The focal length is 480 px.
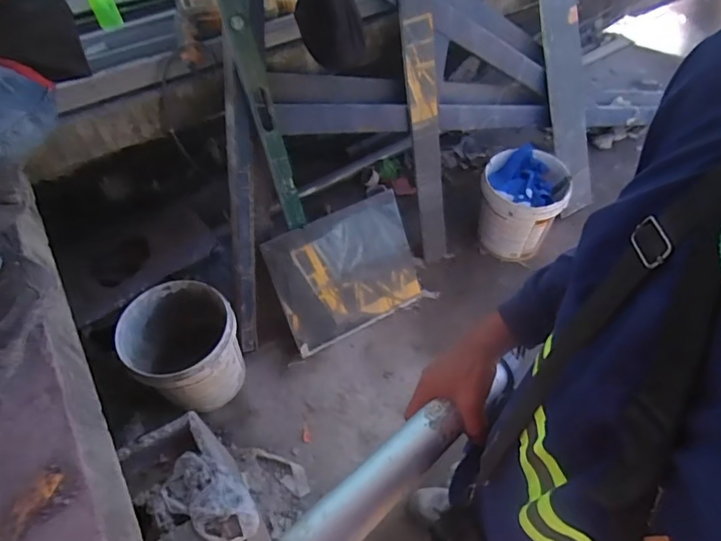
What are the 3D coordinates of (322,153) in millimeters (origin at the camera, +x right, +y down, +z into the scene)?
(-163, -517, 2145)

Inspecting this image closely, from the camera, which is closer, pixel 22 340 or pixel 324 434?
pixel 22 340

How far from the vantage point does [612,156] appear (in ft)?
6.916

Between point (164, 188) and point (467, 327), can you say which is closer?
point (467, 327)

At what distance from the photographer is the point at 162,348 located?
1.548m

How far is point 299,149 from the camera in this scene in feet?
6.826

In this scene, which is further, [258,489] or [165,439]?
[258,489]

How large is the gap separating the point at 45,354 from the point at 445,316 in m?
1.164

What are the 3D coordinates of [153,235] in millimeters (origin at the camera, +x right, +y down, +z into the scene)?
(-701, -118, 1692)

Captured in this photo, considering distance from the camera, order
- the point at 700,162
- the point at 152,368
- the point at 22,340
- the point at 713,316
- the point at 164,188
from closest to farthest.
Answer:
the point at 713,316
the point at 700,162
the point at 22,340
the point at 152,368
the point at 164,188

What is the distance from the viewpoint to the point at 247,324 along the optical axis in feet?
5.059

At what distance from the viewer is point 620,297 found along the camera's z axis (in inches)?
10.66

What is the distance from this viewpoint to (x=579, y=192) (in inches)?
78.85

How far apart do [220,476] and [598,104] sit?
1.959m

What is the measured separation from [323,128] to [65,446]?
3.323ft

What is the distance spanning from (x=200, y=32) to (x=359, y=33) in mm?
418

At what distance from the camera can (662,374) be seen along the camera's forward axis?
23.2cm

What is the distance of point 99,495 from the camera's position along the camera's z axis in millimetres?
690

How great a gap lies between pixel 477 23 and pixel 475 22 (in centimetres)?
1.2

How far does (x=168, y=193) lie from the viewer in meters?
2.049

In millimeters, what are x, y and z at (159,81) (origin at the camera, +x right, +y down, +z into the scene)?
(-515, -486, 1280)

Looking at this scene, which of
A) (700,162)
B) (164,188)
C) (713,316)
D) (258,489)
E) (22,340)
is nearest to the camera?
(713,316)

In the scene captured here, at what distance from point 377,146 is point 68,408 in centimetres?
165.0
